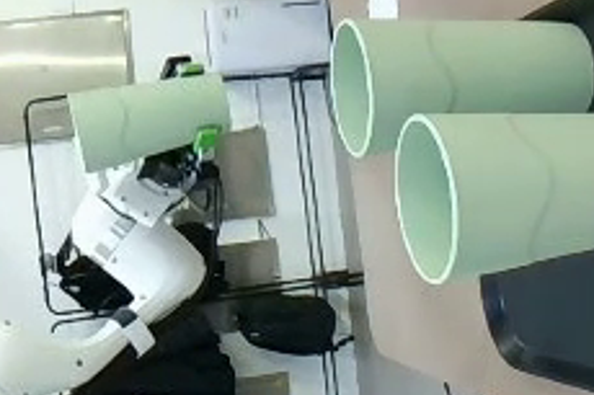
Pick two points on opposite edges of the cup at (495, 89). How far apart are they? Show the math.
Physical span ~ 17.2 cm
Edges: (331, 89), (592, 89)
Span in pixels = 592 - 331 = 261 px
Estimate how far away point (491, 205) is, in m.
0.434
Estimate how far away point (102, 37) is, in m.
4.175
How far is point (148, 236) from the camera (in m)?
1.110
